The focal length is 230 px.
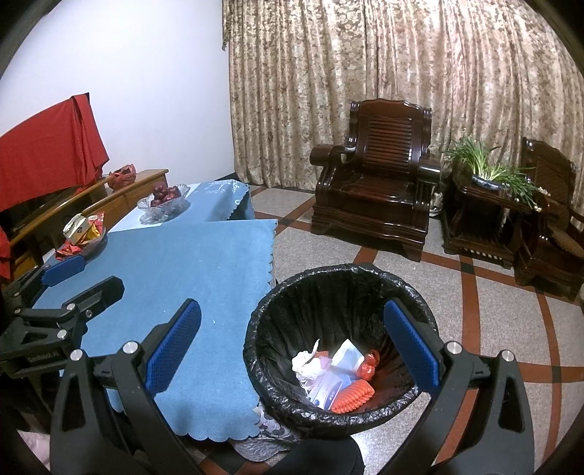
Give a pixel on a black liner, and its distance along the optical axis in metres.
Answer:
(339,281), 0.477 metres

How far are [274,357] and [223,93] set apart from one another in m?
2.806

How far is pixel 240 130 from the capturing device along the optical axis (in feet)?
8.110

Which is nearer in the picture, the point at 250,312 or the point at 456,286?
the point at 250,312

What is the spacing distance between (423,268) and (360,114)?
1300mm

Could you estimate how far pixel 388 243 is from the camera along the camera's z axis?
1446 millimetres

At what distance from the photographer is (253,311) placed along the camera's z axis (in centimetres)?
40.3

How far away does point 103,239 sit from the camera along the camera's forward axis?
29.16 inches

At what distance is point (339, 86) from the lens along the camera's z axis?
166.8 cm

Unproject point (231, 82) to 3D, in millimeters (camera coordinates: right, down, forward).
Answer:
(-757, -1924, 2179)

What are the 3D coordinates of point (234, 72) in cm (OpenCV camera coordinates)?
(-71.4, -202.0, 209.9)

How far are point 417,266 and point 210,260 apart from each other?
46.24 inches

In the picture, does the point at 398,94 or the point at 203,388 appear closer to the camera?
the point at 203,388

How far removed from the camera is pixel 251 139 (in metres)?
2.451

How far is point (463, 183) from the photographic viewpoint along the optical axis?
1.116 metres

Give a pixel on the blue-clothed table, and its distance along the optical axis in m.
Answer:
(197,270), 0.557 m

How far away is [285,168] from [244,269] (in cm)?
206.3

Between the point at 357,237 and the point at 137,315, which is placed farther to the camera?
the point at 357,237

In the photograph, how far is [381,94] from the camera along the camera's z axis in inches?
58.95
